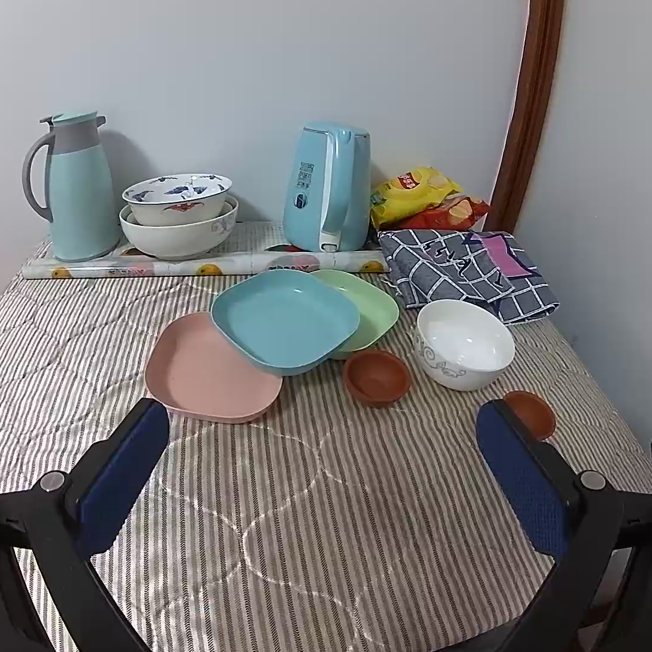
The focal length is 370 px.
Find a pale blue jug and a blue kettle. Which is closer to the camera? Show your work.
Pale blue jug: pixel (78, 184), depth ≈ 45.6 cm
Blue kettle: pixel (328, 195), depth ≈ 52.7 cm
Compare the depths: 45.6 < 52.7
Answer: pale blue jug
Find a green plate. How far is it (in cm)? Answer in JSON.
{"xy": [377, 308], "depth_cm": 48.6}
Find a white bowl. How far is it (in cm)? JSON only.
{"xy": [464, 346], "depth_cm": 43.3}
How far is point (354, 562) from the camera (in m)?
0.239
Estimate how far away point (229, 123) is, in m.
0.584
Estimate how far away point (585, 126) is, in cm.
51.5
